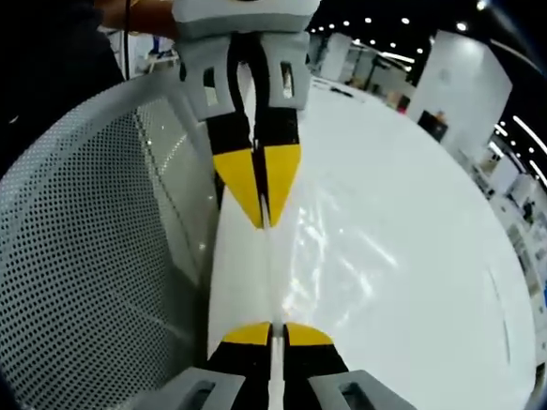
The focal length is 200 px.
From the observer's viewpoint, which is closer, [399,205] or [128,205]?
[128,205]

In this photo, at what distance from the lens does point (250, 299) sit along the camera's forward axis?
0.523 ft

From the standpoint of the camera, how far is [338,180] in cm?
31.0

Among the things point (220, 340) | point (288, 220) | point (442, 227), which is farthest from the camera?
point (442, 227)

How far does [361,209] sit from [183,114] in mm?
280

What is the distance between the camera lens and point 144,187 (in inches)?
6.50

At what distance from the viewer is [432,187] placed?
40.5 cm

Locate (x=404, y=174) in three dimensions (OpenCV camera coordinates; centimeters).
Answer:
(31.2, -8.1, 39.7)

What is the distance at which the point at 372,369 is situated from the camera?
0.396ft

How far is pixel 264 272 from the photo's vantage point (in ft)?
0.59

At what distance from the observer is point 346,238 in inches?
8.97

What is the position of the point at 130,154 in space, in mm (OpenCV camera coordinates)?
(-135, -53, 150)

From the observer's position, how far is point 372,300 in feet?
0.57

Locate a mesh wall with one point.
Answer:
(87,268)

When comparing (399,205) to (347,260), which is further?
(399,205)

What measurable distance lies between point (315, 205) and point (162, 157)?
199 mm

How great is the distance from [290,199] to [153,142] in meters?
0.18

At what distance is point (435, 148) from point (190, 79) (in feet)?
3.89
